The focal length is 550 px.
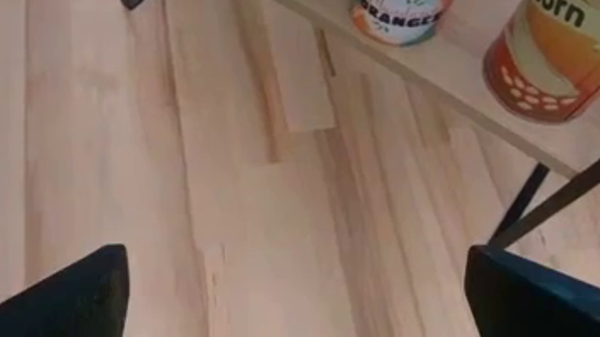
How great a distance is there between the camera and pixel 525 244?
467 millimetres

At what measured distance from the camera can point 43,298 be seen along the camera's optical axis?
0.078 metres

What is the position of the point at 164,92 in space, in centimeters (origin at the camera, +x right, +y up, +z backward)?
(-12.4, 6.9, -50.0)

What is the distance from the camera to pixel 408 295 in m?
0.443

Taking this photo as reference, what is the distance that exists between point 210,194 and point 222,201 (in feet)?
0.039

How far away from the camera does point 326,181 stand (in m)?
0.476

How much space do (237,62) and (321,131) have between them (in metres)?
0.104

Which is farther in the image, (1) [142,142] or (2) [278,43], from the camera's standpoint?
(2) [278,43]

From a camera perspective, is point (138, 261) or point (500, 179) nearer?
point (138, 261)

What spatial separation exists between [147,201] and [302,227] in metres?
0.130

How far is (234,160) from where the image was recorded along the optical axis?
1.566 feet

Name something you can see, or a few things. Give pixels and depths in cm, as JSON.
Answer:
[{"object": "shelf", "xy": [300, 7], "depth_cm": 37.3}]

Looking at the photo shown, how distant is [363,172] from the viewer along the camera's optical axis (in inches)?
18.96

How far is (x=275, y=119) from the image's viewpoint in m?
0.496

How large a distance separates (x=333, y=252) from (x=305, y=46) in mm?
199

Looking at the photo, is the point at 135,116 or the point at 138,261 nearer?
the point at 138,261

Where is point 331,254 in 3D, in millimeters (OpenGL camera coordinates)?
(24, -69, -451)

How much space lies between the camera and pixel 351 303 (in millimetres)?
437
